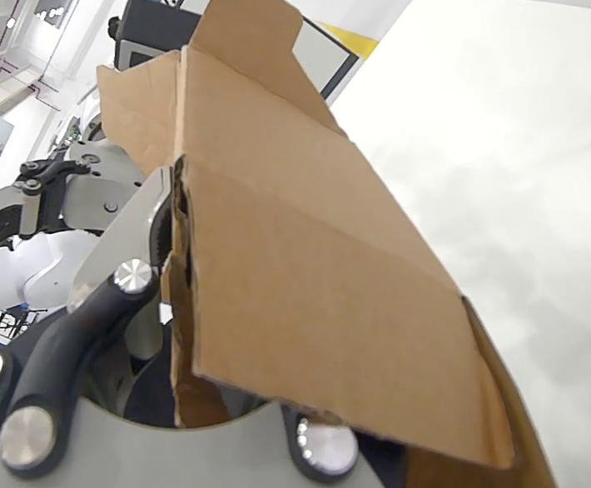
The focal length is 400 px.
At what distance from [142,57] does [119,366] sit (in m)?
0.166

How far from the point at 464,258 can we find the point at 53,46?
6.701 meters

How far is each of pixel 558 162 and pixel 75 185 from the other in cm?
33.4

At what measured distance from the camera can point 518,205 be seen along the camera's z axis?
333 mm

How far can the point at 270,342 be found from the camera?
6.9 cm

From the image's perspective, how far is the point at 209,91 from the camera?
0.108 metres

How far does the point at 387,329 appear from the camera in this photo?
3.39 inches

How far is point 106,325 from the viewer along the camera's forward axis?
7.3 cm

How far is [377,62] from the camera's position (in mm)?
551

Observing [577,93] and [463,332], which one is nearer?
[463,332]

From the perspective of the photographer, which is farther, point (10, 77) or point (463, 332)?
point (10, 77)

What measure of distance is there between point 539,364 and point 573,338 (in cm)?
2.5

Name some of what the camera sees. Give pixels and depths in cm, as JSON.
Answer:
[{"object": "carton wall", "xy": [280, 240], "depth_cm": 8.2}]

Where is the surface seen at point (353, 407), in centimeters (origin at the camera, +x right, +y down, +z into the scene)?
(0.9, 2.5, 7.1)

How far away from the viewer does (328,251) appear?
0.089 m

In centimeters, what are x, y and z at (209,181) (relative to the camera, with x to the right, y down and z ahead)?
(-1.7, -1.3, 7.9)

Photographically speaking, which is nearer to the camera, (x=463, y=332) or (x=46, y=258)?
(x=463, y=332)

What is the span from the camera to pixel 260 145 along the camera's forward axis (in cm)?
10.2
